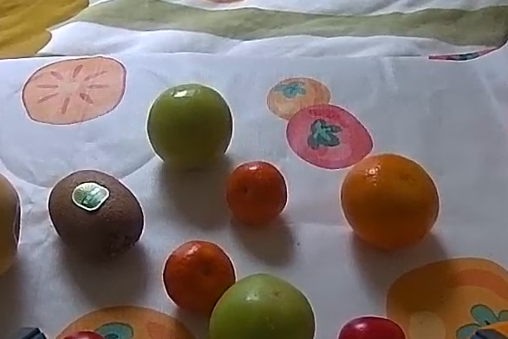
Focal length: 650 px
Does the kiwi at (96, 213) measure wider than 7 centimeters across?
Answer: No.
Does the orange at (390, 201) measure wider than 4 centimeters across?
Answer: Yes.
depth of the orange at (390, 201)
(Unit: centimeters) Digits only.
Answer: 35.9
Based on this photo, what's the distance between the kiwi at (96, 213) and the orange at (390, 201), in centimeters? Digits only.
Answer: 16.4
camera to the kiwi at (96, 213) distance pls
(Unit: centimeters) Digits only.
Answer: 35.1
